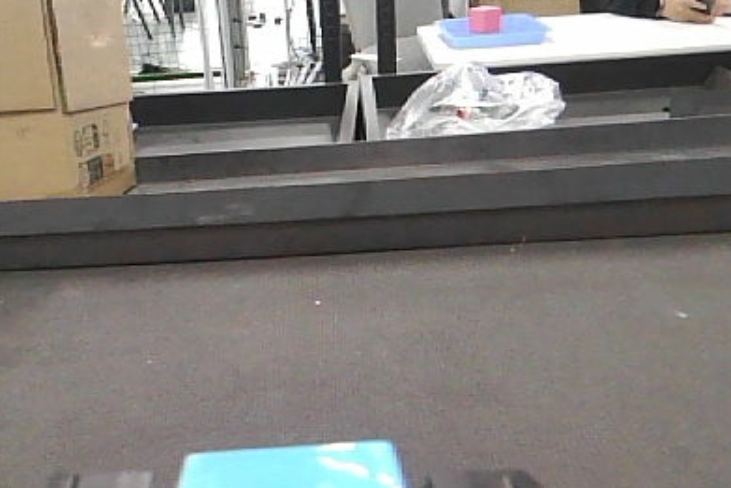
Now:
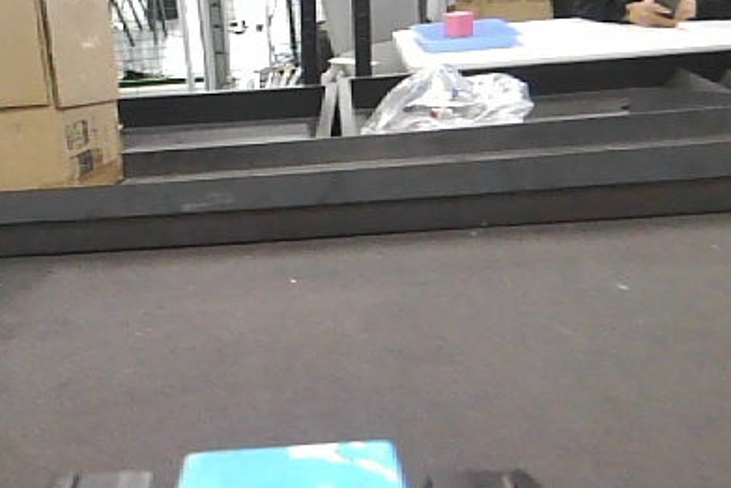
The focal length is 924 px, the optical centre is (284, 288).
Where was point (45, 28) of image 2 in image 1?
[52, 27]
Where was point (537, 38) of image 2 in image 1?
[567, 34]
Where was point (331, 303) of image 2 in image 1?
[359, 328]
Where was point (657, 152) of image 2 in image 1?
[713, 163]
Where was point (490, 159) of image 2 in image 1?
[531, 170]
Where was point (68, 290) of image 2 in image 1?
[74, 309]
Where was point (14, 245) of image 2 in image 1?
[18, 258]
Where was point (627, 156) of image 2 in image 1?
[680, 166]
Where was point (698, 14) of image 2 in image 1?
out of view
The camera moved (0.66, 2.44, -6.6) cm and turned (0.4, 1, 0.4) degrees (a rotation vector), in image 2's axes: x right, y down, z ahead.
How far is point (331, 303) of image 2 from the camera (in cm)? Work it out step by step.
In image 1: (359, 328)
Lens distortion: small
Corrected for the turn = (359, 328) rotated by (-0.4, -1, -0.4) degrees = (343, 334)
Parallax in y = 334 - 303 = 31 px
Pixels from centre = 334 - 288 = 46 px
Depth = (focal length * move down - pixels from centre * move ahead) / parallax = (924 * 2.44 - 46 * (-6.6)) / 31 = (2254.56 - (-303.6)) / 31 = 2558.16 / 31 = 82.5 cm
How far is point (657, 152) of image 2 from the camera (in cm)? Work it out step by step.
In image 1: (713, 163)
Lens distortion: small
Corrected for the turn = (713, 163) rotated by (-0.4, -1, -0.4) degrees = (692, 168)
Parallax in x = 692 - 657 = 35 px
Pixels from centre = 692 - 284 = 408 px
Depth = (focal length * move right - pixels from centre * move ahead) / parallax = (924 * 0.66 - 408 * (-6.6)) / 35 = (609.84 - (-2692.8)) / 35 = 3302.64 / 35 = 94.4 cm
